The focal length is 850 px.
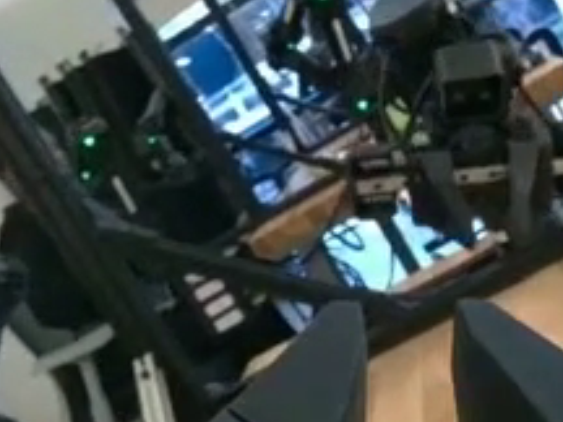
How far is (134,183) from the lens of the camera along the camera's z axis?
87.90 inches

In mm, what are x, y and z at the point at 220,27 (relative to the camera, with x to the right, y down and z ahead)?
(-240, -742, 3463)

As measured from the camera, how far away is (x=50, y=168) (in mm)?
786

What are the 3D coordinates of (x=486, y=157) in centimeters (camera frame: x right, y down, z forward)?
(14.1, -3.7, 57.4)

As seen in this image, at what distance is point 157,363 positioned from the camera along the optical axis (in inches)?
33.50

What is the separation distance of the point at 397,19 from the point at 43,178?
14.28 inches

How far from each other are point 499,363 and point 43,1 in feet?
12.688

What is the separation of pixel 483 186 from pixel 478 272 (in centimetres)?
20.6

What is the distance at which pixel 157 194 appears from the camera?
7.501ft

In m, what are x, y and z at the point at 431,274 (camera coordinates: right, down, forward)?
(0.153, 0.065, 0.857)

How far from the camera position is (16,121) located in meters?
0.774

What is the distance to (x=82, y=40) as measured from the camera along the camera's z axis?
3706 mm

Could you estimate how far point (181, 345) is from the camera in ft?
2.867

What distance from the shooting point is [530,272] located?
0.749 meters

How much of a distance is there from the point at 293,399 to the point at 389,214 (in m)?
0.535

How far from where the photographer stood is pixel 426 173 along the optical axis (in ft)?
1.854
